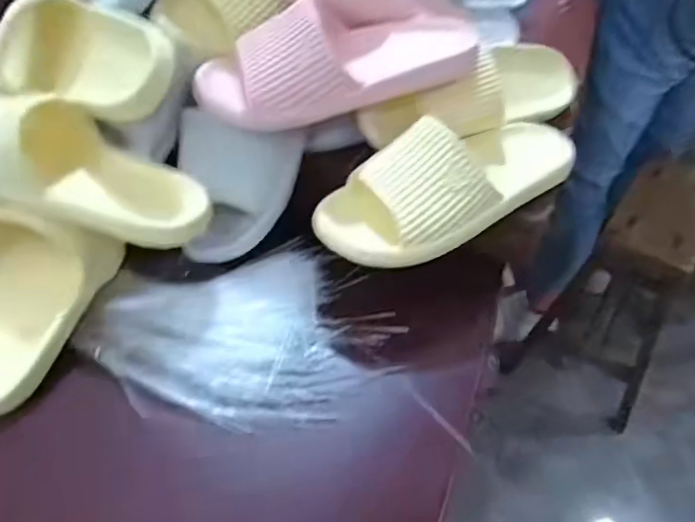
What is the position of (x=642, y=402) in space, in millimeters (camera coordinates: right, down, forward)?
(732, 351, 1366)

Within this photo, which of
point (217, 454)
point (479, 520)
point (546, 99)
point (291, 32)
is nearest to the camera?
point (291, 32)

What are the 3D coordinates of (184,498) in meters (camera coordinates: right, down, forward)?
(-0.160, 0.232, 0.521)

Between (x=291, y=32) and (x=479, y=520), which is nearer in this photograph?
(x=291, y=32)

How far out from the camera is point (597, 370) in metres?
1.314

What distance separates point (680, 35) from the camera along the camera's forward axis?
0.852 meters

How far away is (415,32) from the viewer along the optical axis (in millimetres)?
522

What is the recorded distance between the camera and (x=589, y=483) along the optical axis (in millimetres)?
1223

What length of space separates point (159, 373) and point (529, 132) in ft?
1.402

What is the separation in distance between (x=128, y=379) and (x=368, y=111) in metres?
0.326

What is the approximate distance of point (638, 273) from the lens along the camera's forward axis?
4.236ft

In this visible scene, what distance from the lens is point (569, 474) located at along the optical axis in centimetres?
121.9

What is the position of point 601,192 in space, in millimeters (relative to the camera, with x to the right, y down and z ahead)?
(531, -143, 1144)

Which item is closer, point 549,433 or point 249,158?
point 249,158

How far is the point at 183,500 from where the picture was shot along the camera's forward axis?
0.521 meters

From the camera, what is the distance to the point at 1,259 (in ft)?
1.539

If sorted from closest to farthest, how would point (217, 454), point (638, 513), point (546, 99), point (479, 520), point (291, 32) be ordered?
point (291, 32), point (217, 454), point (546, 99), point (479, 520), point (638, 513)

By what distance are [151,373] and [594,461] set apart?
1.145 meters

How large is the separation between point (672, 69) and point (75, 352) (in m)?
0.980

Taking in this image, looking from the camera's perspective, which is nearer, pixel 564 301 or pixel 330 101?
pixel 330 101

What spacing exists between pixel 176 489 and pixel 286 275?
0.235 m

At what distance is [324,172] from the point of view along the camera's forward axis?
59.6 centimetres

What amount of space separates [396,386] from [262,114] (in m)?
0.273
